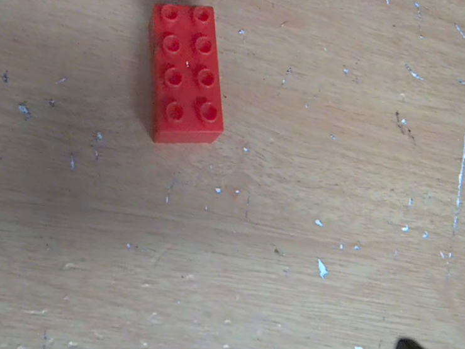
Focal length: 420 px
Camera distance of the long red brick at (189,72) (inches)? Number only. 8.2
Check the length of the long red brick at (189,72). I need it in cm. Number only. 6.7
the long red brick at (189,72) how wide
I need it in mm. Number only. 32
